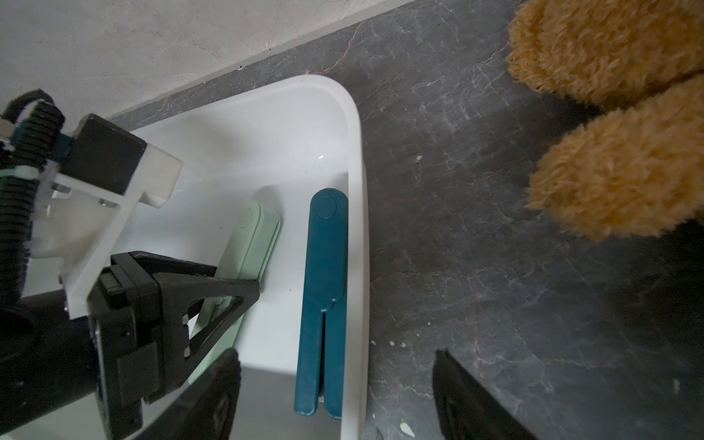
- how far to the brown teddy bear from the fingertips
No need to be exact. Reply in plain English.
- roughly 188 millimetres
